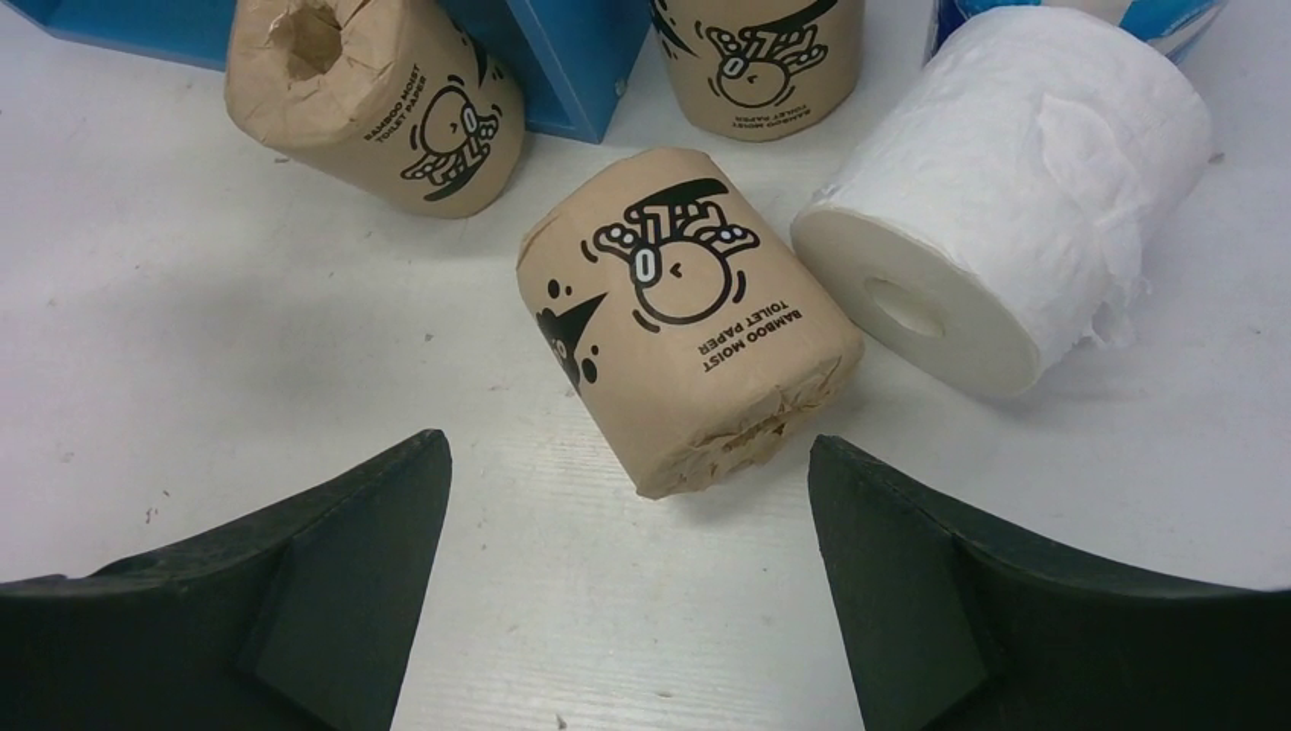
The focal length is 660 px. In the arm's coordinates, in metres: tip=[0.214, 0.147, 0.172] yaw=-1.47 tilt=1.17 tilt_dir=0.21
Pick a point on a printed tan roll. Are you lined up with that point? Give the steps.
Printed tan roll: at (705, 343)
Where the gripper would land if it went straight down: (724, 503)
Offset right in the image ≈ 0.008 m, after correcting for the viewing angle (in raw pixels, the point is left of the landing spot)
Offset up in the image ≈ 0.047 m
Image right, in the arm's axes = (cos(yaw), sin(yaw)) = (cos(-1.47), sin(-1.47)) = (0.101, -0.995)
Image up, in the arm's axes = (-sin(yaw), cos(yaw)) = (0.995, 0.101)
Move = offset right · image right + offset up · image up = 0.008 · (0.101, -0.995) + 0.047 · (0.995, 0.101) = (0.048, -0.003) m
New position = tip + move = (0.214, 0.147) + (0.048, -0.003) = (0.262, 0.144) m
Length of the move = √(0.048² + (-0.003)²) = 0.048 m
Lined up (within 0.02 m)? 0.048 ≥ 0.02, so no
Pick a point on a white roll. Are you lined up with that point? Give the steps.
White roll: at (979, 224)
Where the gripper would land if it went straight down: (724, 503)
Offset right in the image ≈ 0.098 m
Offset up in the image ≈ 0.078 m
Image right, in the arm's axes = (cos(yaw), sin(yaw)) = (cos(-1.47), sin(-1.47)) = (0.101, -0.995)
Image up, in the arm's axes = (-sin(yaw), cos(yaw)) = (0.995, 0.101)
Move = offset right · image right + offset up · image up = 0.098 · (0.101, -0.995) + 0.078 · (0.995, 0.101) = (0.088, -0.090) m
New position = tip + move = (0.214, 0.147) + (0.088, -0.090) = (0.302, 0.057) m
Length of the move = √(0.088² + (-0.090)²) = 0.126 m
Lined up (within 0.02 m)? 0.126 ≥ 0.02, so no
